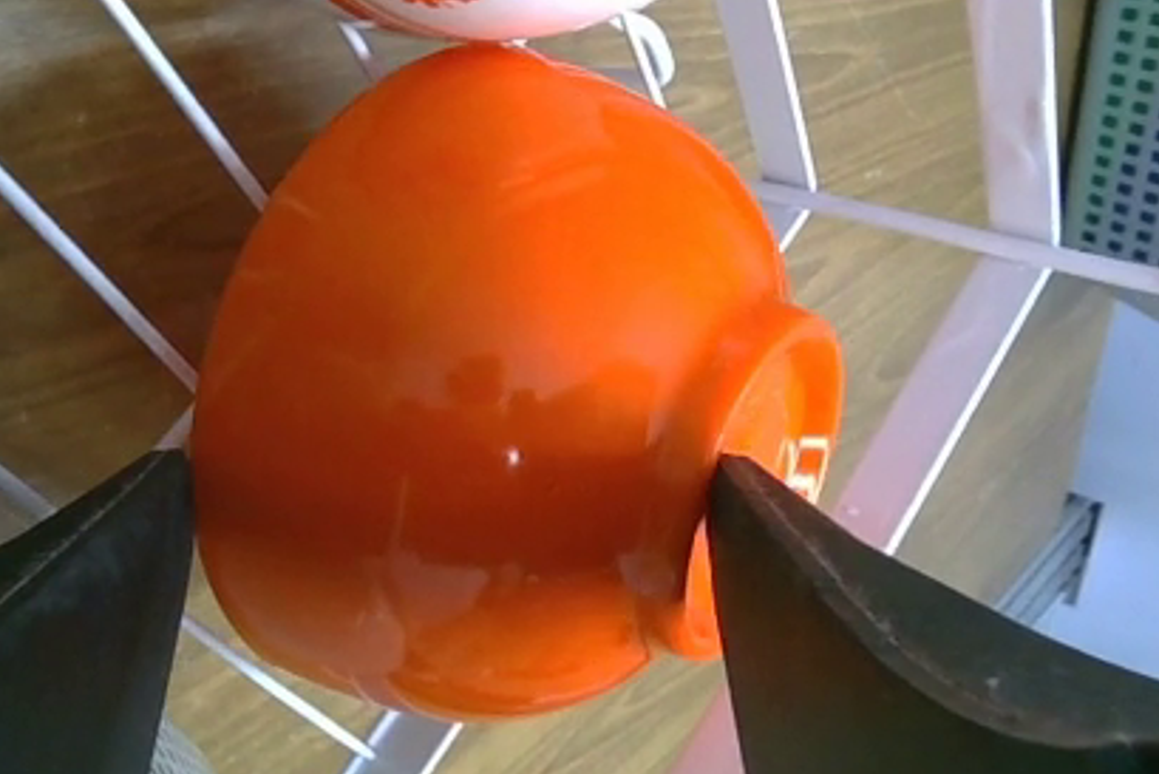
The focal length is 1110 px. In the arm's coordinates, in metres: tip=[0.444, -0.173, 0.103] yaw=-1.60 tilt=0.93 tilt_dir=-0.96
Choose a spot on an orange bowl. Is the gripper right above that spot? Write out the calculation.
Orange bowl: pixel (505, 321)
Going straight down, the gripper lands at: (450, 473)
Offset right in the image: about -0.006 m, after correcting for the viewing angle (in raw pixels, the point is right of the landing spot)
Offset up in the image: about 0.027 m
Image right, in the arm's axes = (cos(yaw), sin(yaw)) = (cos(-1.60), sin(-1.60)) = (-0.029, -1.000)
Image up, in the arm's axes = (-sin(yaw), cos(yaw)) = (1.000, -0.029)
Move = offset right * image right + offset up * image up = -0.006 * (-0.029, -1.000) + 0.027 * (1.000, -0.029) = (0.027, 0.005) m
New position = tip + move = (0.444, -0.173) + (0.027, 0.005) = (0.471, -0.168) m
Length of the move = sqrt(0.027^2 + 0.005^2) = 0.027 m
Lined up (within 0.02 m)? 0.027 >= 0.02, so no
